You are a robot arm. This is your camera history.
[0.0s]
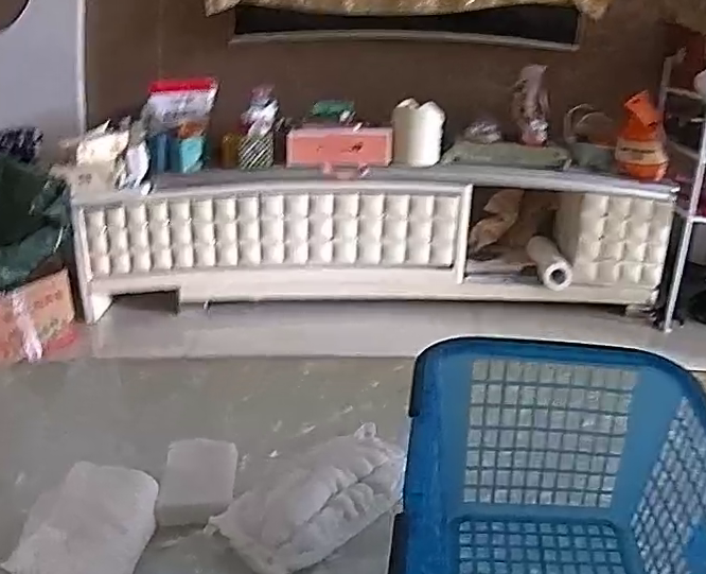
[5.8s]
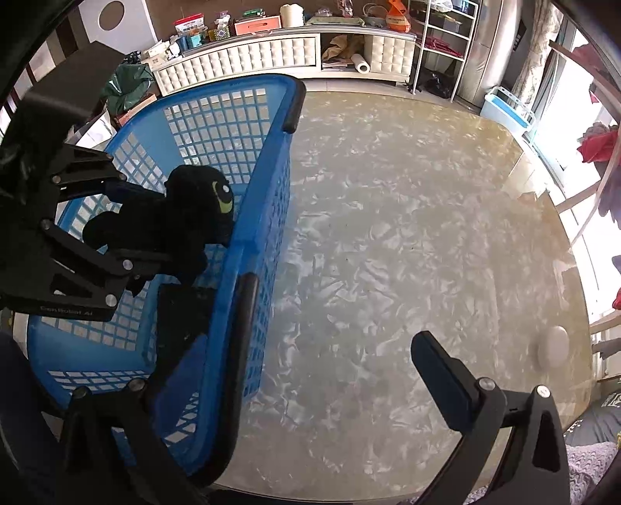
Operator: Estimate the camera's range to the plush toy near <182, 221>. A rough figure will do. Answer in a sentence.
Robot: Looking through the camera, the plush toy near <182, 221> is about 15 cm away.
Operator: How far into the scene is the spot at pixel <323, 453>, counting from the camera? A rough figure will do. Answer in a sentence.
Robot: Looking through the camera, the spot at pixel <323, 453> is about 15 cm away.
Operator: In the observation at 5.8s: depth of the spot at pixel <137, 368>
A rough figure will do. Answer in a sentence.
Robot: From the lens, the spot at pixel <137, 368> is about 16 cm away.
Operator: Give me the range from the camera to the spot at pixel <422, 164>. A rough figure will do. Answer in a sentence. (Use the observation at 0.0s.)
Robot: The spot at pixel <422, 164> appears at a camera distance of 172 cm.
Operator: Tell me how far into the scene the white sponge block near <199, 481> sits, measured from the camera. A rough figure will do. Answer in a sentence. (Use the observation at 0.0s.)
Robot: The white sponge block near <199, 481> has a depth from the camera of 47 cm.
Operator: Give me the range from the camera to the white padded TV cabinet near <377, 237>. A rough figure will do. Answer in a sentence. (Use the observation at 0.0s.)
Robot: The white padded TV cabinet near <377, 237> appears at a camera distance of 180 cm.
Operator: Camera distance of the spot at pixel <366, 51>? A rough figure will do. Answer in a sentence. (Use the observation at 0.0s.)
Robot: The distance from the camera to the spot at pixel <366, 51> comes out to 193 cm.
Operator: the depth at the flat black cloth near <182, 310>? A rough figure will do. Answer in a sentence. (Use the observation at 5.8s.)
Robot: The range from the camera to the flat black cloth near <182, 310> is 19 cm.
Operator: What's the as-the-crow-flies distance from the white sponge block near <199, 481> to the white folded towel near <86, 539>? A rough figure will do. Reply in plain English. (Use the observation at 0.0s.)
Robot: Straight-line distance, the white sponge block near <199, 481> to the white folded towel near <86, 539>: 10 cm.
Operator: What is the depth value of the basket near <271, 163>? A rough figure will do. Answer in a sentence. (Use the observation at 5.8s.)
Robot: The basket near <271, 163> has a depth from the camera of 10 cm.
